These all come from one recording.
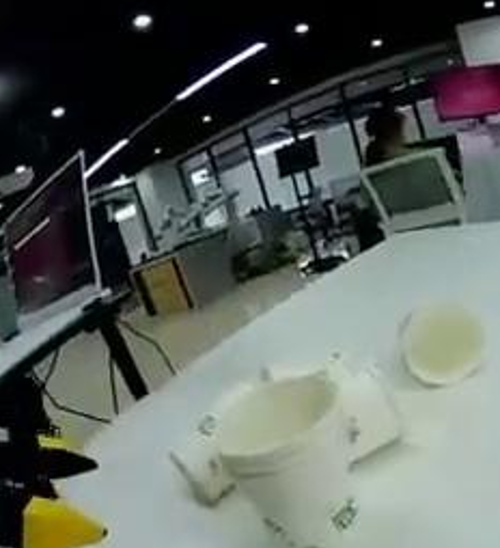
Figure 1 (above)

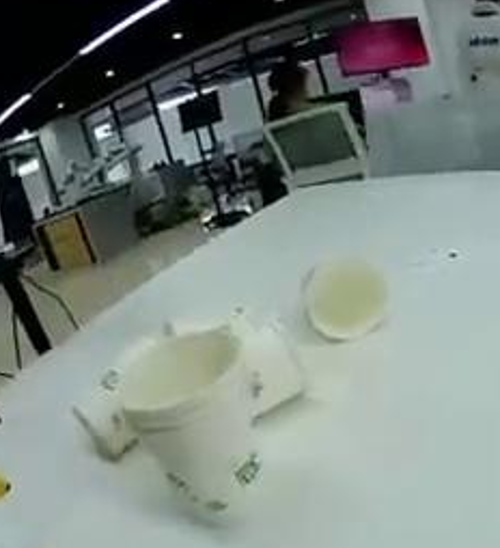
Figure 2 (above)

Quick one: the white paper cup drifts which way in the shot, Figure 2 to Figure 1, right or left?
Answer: right
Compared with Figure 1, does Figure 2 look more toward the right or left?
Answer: right
